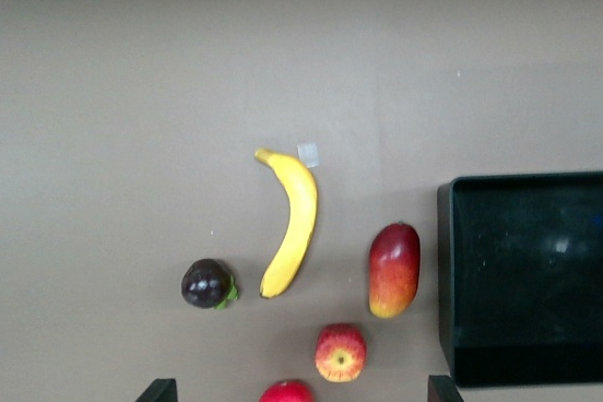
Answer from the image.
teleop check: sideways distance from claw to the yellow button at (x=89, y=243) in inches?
I can't answer that: there isn't a yellow button in the photo.

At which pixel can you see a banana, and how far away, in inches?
(x=293, y=222), 20.7 in

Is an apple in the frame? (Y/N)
Y

